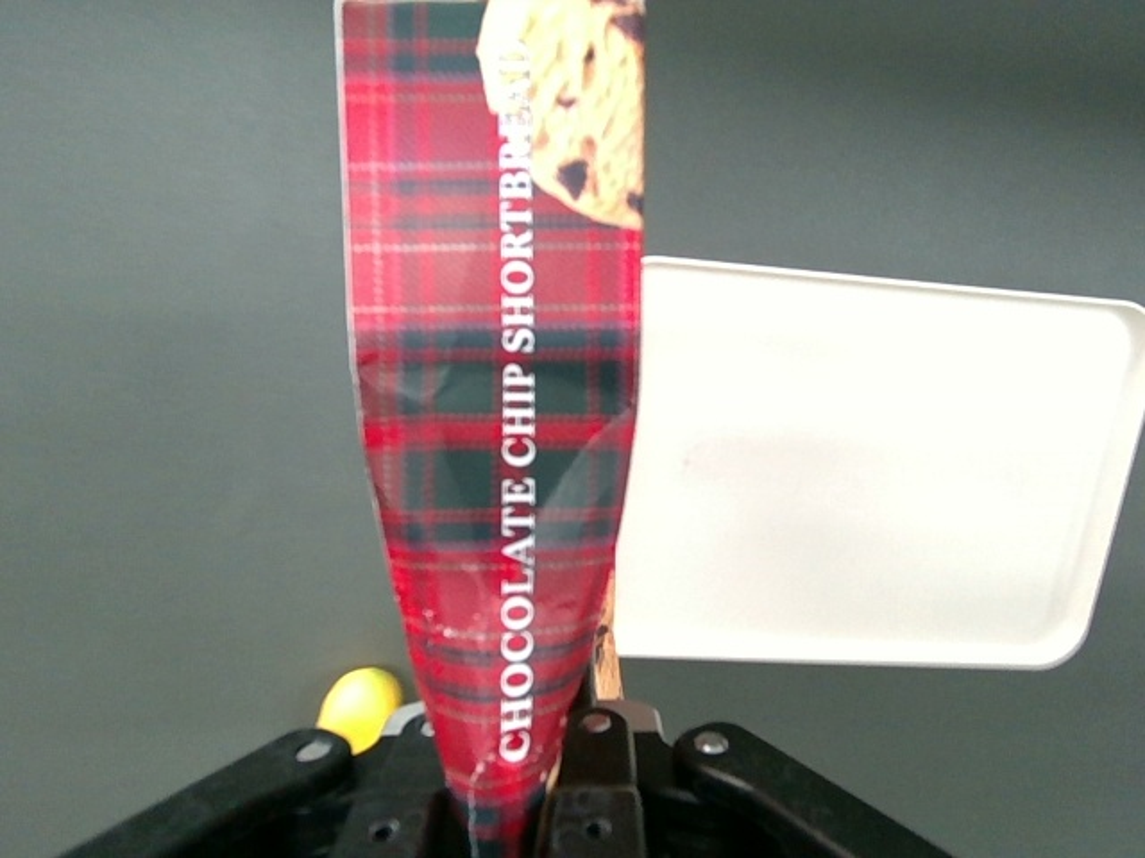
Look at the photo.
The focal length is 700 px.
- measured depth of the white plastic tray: 48cm
